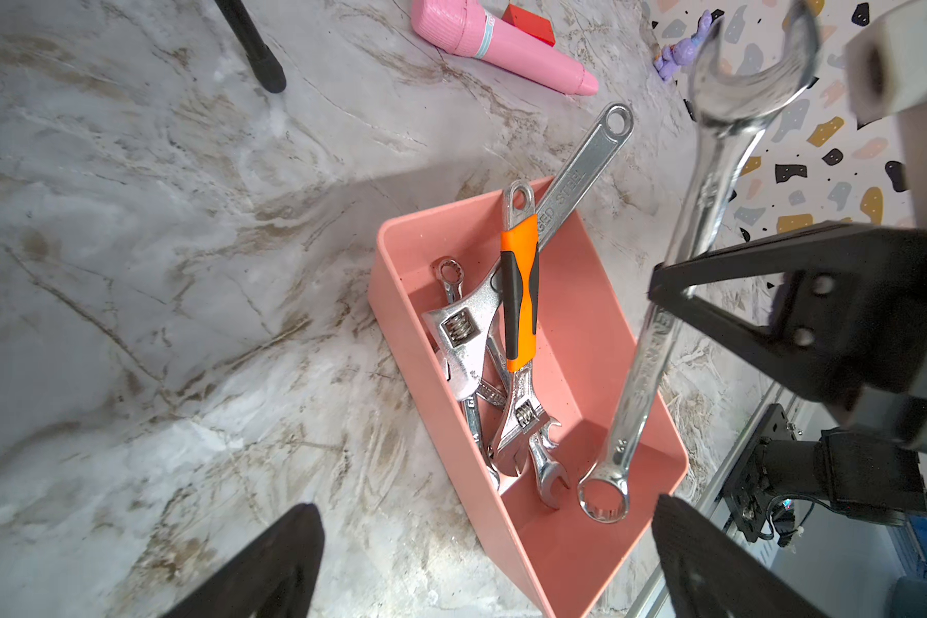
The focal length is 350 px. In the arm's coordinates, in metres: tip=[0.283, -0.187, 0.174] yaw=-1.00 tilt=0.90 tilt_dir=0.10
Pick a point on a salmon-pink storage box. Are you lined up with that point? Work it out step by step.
Salmon-pink storage box: pixel (561, 554)
Going straight down, the gripper lands at: (369, 470)
Gap right in the picture ≈ 0.124 m
Gap up in the picture ≈ -0.053 m
Picture right, in the arm's axes = (cos(yaw), sin(yaw)) = (cos(-1.00), sin(-1.00)) = (0.540, -0.841)
Picture up, in the arm's axes = (-sin(yaw), cos(yaw)) = (0.841, 0.540)
Move = gap right · picture right + gap up · picture up = 0.124 · (0.540, -0.841) + (-0.053) · (0.841, 0.540) = (0.022, -0.133) m
New position = tip + move = (0.283, -0.187) + (0.022, -0.133) = (0.305, -0.320) m
Length of the move = √(0.022² + (-0.133)²) = 0.135 m
Lined up (within 0.02 m)? 0.135 ≥ 0.02, so no
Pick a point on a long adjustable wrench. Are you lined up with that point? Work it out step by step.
Long adjustable wrench: pixel (458, 325)
Going straight down, the gripper lands at: (369, 470)
Gap right in the picture ≈ 0.045 m
Gap up in the picture ≈ 0.090 m
Picture right, in the arm's axes = (cos(yaw), sin(yaw)) = (cos(-1.00), sin(-1.00)) = (0.540, -0.841)
Picture up, in the arm's axes = (-sin(yaw), cos(yaw)) = (0.841, 0.540)
Move = gap right · picture right + gap up · picture up = 0.045 · (0.540, -0.841) + 0.090 · (0.841, 0.540) = (0.100, 0.011) m
New position = tip + move = (0.283, -0.187) + (0.100, 0.011) = (0.383, -0.176) m
Length of the move = √(0.100² + 0.011²) = 0.101 m
Lined up (within 0.02 m)? 0.101 ≥ 0.02, so no
